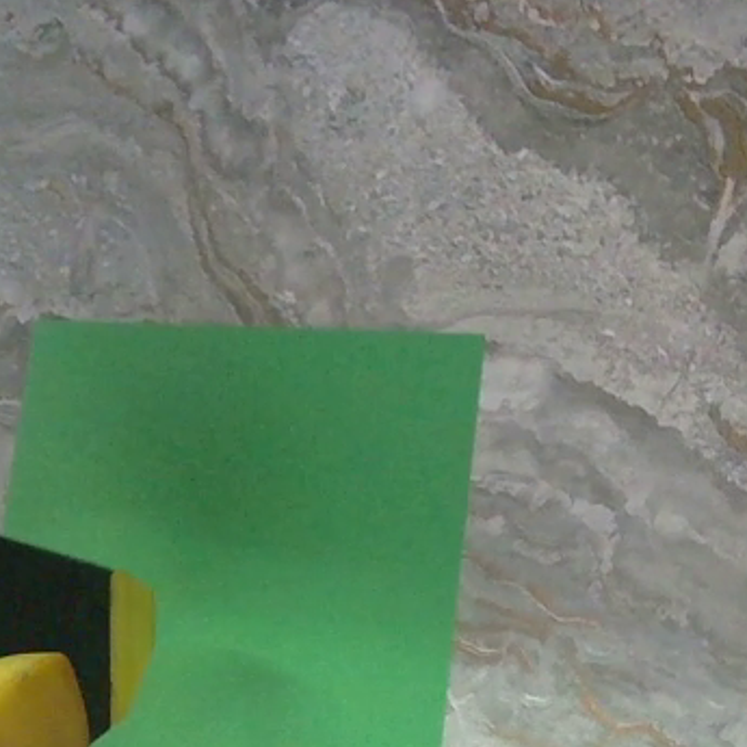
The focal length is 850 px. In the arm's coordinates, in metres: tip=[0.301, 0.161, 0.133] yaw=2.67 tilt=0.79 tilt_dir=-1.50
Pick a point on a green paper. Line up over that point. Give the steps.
Green paper: at (276, 477)
Spot straight below the gripper: (731, 615)
Error right in the image ≈ -0.134 m
Error up in the image ≈ 0.039 m
Image right, in the arm's axes = (cos(yaw), sin(yaw)) = (cos(2.67), sin(2.67)) = (-0.891, 0.454)
Image up, in the arm's axes = (-sin(yaw), cos(yaw)) = (-0.454, -0.891)
Move = error right · image right + error up · image up = -0.134 · (-0.891, 0.454) + 0.039 · (-0.454, -0.891) = (0.102, -0.096) m
Goal = tip + move = (0.301, 0.161) + (0.102, -0.096) = (0.403, 0.065) m
Length of the move = √(0.102² + (-0.096)²) = 0.140 m
Lined up before moving (within 0.02 m)? 0.140 ≥ 0.02, so no
